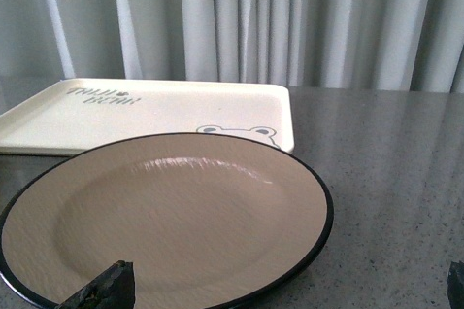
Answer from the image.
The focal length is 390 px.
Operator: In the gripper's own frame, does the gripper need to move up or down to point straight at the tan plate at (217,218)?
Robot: It's down in the gripper's frame.
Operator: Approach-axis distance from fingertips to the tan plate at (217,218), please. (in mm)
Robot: 176 mm or so.
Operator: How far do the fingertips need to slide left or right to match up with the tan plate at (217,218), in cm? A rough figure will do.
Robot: That's 4 cm left.
